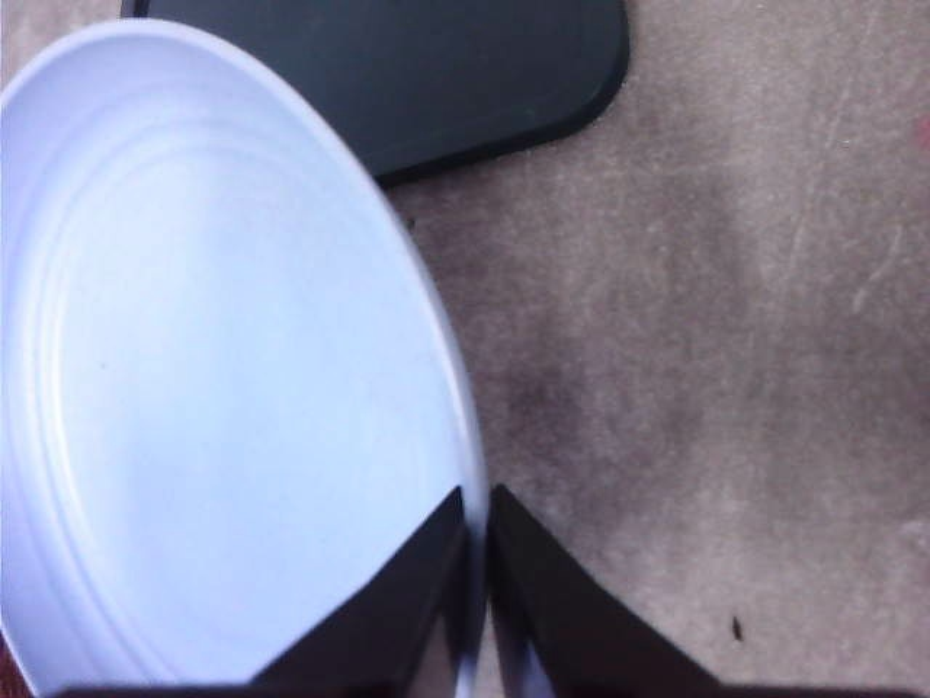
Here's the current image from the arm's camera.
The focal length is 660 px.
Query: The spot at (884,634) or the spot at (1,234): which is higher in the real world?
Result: the spot at (1,234)
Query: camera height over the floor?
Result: 18.6 centimetres
